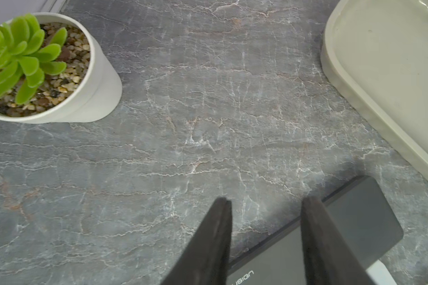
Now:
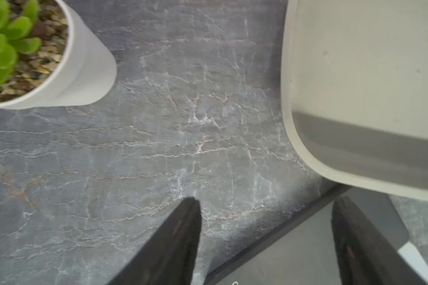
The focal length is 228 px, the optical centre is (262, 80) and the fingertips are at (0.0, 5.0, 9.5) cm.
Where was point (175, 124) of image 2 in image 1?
[173, 144]
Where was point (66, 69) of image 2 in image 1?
[84, 89]
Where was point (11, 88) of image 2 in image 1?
[32, 104]
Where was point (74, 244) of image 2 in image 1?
[64, 259]
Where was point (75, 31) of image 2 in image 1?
[95, 56]
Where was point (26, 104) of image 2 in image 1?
[44, 120]
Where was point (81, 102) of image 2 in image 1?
[86, 119]
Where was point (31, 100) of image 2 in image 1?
[50, 116]
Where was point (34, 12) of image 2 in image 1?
[63, 39]
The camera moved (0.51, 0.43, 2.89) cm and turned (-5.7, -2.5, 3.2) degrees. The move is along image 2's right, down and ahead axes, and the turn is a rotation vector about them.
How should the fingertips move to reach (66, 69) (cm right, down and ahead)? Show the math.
Match in image 1: (84, 89)
Lens distortion: small
With the camera's turn undone = (84, 89) rotated by (5.7, 2.5, -3.2) degrees = (100, 76)
Shift in x = 100 - 66 = 34 px
Pixels from centre = 100 - 262 = -162 px
Depth = (focal length * move right - pixels from centre * move ahead) / shift = (228 * 0.51 - (-162) * 2.89) / 34 = (116.28 - (-468.18)) / 34 = 584.46 / 34 = 17.2 cm
Right of the camera = (x - centre x) * depth / focal length = (66 - 262) * 17.2 / 228 = -14.8 cm
Down from the camera = (y - centre y) * depth / focal length = (69 - 80) * 17.2 / 228 = -0.8 cm
Offset = (right, down, depth) - fingertips = (-14.8, -0.8, 17.2) - (0.0, 5.0, 9.5) = (-14.8, -5.8, 7.7) cm
Between the fingers? no
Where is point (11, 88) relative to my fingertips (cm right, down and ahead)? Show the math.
Match in image 1: (32, 104)
Lens distortion: small
With the camera's turn undone = (32, 104) rotated by (5.7, 2.5, -3.2) degrees = (54, 93)
Shift in x = 54 - 11 = 43 px
Pixels from centre = 54 - 262 = -208 px
Depth = (focal length * move right - pixels from centre * move ahead) / shift = (228 * 0.51 - (-208) * 2.89) / 43 = (116.28 - (-601.12)) / 43 = 717.4 / 43 = 16.7 cm
Right of the camera = (x - centre x) * depth / focal length = (11 - 262) * 16.7 / 228 = -18.4 cm
Down from the camera = (y - centre y) * depth / focal length = (88 - 80) * 16.7 / 228 = 0.6 cm
Offset = (right, down, depth) - fingertips = (-18.4, 0.6, 16.7) - (0.0, 5.0, 9.5) = (-18.4, -4.4, 7.2) cm
Between the fingers? no
